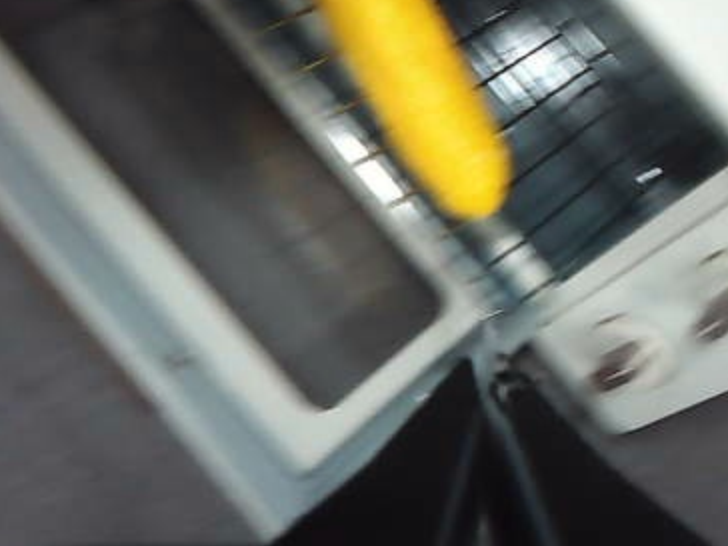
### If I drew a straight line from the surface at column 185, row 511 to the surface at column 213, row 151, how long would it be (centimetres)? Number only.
16.5

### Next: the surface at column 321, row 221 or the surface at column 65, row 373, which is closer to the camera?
surface at column 65, row 373

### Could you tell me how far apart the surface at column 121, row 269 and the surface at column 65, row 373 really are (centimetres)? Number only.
5.0

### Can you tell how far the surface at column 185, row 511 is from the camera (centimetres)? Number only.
37.7

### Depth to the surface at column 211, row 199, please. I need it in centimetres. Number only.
43.1

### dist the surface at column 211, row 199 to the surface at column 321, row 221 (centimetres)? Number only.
5.3

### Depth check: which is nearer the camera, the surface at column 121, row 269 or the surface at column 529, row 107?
surface at column 121, row 269

